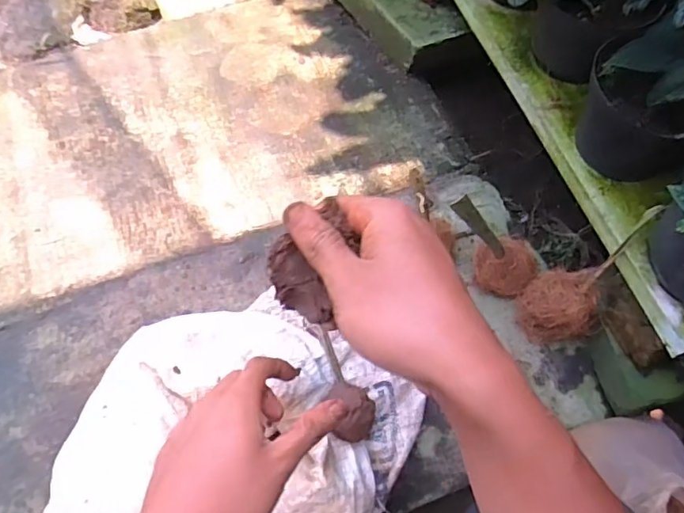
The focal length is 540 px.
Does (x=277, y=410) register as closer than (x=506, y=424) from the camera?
No

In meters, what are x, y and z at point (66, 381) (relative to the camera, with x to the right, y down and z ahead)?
(-0.385, 0.175, 0.782)

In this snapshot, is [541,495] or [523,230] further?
[523,230]

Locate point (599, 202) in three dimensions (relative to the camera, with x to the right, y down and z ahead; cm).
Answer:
(34.6, -7.3, 69.7)

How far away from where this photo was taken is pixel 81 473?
616 mm

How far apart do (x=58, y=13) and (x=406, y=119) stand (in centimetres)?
76.9

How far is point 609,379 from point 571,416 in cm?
7.4

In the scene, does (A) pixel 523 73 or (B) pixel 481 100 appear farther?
(B) pixel 481 100

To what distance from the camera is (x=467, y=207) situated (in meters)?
0.67

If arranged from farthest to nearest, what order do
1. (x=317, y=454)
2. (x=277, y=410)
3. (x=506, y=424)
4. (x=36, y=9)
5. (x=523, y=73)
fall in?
(x=36, y=9), (x=523, y=73), (x=317, y=454), (x=277, y=410), (x=506, y=424)

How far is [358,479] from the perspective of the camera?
60.2 cm

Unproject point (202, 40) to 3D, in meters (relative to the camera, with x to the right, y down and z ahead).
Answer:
(-0.271, -0.422, 1.071)

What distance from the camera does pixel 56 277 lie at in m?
0.86

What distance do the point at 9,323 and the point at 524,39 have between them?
0.89 metres

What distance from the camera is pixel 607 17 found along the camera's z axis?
71.2cm

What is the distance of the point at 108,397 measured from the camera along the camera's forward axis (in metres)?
0.68

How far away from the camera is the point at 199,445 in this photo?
339mm

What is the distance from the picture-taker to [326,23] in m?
1.06

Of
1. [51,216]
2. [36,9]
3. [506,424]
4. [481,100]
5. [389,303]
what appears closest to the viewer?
[506,424]

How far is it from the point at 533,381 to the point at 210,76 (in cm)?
78.1

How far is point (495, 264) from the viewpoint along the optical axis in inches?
29.87

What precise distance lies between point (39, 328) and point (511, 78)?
0.80 meters

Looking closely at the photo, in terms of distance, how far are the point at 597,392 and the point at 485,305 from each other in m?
0.20
